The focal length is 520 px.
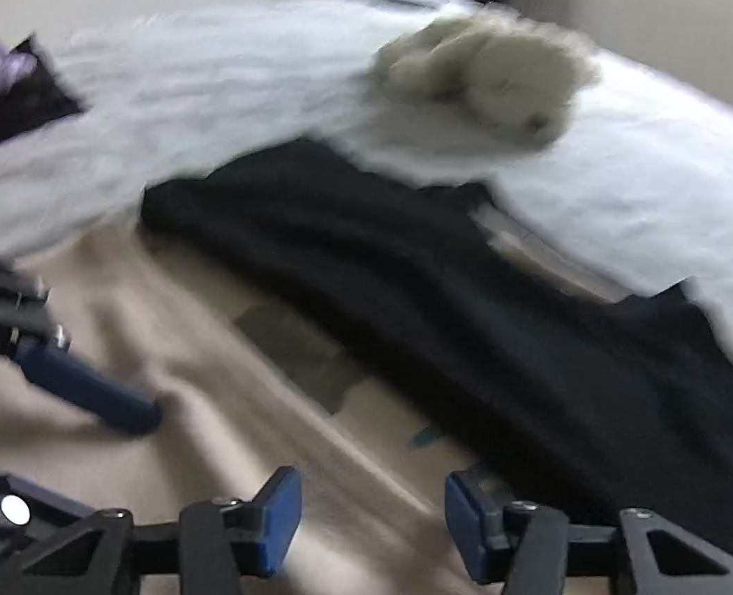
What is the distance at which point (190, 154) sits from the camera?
0.379m

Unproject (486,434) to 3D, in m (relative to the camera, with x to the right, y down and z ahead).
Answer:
(0.044, 0.049, 0.179)

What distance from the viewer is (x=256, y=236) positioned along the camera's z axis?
0.268 meters

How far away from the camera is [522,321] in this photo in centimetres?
23.6

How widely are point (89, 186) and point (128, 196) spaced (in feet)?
0.139

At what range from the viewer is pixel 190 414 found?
0.589ft

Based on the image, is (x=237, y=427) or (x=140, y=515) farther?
(x=237, y=427)

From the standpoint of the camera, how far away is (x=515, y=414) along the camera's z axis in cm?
18.1

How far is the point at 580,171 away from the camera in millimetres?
435

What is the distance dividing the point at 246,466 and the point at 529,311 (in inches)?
5.92

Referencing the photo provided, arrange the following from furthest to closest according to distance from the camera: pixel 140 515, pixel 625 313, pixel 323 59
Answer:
pixel 323 59
pixel 625 313
pixel 140 515

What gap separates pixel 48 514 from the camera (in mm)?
109

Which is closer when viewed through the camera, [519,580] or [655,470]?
[519,580]

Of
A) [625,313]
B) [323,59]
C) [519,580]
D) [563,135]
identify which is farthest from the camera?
[323,59]

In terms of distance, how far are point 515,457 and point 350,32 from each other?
3.007 feet

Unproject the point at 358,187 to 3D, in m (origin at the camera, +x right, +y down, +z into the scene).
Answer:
(-0.005, -0.066, 0.307)

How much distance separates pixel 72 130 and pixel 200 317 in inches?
13.21

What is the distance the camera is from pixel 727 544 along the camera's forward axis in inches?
5.35

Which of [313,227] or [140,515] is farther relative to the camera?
[313,227]

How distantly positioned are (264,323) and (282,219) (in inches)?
2.84

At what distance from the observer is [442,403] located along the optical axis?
191mm

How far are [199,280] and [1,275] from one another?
10.3 centimetres

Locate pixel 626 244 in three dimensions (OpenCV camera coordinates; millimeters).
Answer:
(183, -41, 335)
